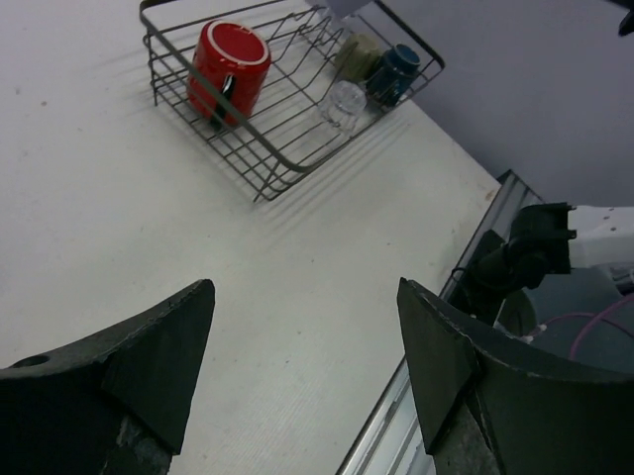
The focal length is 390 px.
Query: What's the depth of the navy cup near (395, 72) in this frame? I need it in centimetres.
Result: approximately 60.3 centimetres
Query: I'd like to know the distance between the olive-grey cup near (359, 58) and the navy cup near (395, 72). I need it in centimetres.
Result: approximately 6.4 centimetres
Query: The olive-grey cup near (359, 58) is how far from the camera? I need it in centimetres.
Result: approximately 61.4 centimetres
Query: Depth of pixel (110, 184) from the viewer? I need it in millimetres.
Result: approximately 406 millimetres
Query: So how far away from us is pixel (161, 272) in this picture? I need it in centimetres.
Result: approximately 38.7 centimetres
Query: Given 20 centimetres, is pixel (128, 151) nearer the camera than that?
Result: no
